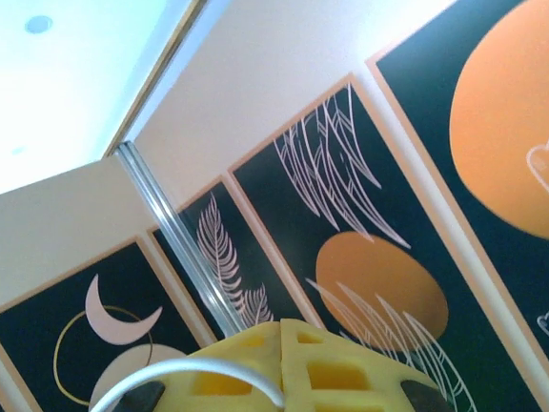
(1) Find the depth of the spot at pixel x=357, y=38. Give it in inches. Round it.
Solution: 18
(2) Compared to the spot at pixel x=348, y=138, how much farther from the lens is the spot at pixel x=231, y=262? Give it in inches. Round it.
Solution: 13
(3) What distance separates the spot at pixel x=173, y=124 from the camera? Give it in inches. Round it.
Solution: 31
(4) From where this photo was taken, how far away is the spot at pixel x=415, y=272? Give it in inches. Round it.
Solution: 22
